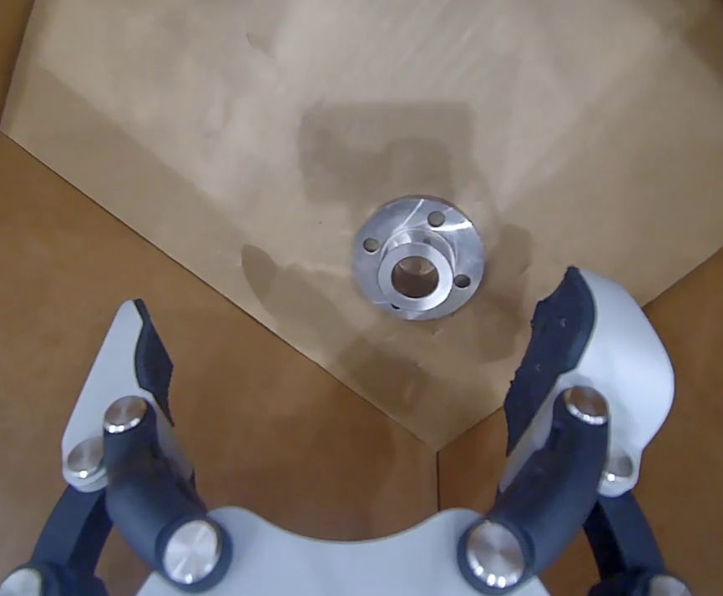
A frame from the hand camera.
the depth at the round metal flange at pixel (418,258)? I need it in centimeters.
17.3 cm
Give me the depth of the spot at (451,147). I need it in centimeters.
15.4 cm
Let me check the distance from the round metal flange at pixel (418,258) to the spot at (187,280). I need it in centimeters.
11.5 cm
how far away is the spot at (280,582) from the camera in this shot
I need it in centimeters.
5.7 cm
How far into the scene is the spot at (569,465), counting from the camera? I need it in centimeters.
7.1 cm
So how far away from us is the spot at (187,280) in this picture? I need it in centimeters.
19.9 cm
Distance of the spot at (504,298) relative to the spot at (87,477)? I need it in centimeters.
16.1 cm
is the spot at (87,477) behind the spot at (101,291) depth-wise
no
